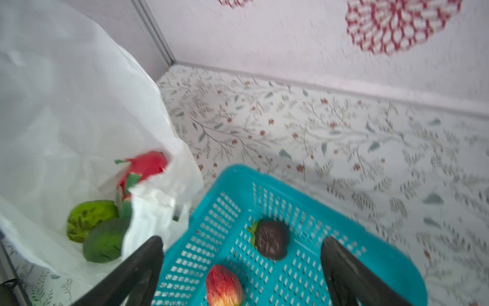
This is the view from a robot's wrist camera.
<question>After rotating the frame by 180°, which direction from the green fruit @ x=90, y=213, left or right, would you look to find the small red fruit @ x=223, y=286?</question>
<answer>Left.</answer>
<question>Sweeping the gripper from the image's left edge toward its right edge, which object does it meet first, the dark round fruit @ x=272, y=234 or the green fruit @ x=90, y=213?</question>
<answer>The green fruit.</answer>
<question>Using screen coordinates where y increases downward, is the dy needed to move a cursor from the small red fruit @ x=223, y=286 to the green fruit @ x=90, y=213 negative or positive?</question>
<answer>Negative.</answer>
